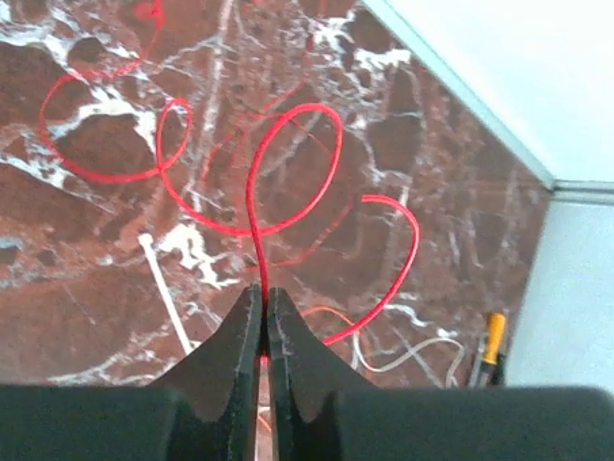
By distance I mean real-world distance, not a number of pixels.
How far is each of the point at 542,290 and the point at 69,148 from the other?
811mm

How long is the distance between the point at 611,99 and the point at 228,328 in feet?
2.180

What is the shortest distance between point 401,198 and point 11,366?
17.10 inches

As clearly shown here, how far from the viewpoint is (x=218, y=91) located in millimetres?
435

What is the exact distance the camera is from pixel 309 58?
19.65 inches

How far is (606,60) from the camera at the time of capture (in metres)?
0.562

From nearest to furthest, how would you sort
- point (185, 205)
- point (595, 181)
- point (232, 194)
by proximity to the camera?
point (185, 205) < point (232, 194) < point (595, 181)

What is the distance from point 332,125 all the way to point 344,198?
77 millimetres

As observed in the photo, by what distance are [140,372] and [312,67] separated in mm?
314

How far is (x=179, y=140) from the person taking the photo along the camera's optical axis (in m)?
0.415

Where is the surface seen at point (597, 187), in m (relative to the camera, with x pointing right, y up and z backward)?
(0.470, 0.070, -0.894)

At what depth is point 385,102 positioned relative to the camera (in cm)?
58.2

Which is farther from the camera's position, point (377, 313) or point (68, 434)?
point (377, 313)

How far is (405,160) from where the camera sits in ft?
2.029

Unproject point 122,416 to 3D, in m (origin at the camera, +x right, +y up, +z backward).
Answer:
(-0.012, -0.012, -0.033)

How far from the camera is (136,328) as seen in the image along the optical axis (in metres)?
0.407

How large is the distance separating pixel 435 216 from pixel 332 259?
0.606 ft

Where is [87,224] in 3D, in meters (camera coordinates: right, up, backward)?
(-0.159, 0.004, -0.371)

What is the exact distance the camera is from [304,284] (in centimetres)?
52.9

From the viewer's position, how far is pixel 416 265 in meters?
0.657

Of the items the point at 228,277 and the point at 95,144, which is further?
the point at 228,277

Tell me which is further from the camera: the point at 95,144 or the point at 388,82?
the point at 388,82

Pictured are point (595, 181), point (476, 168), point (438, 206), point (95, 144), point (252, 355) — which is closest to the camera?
point (252, 355)
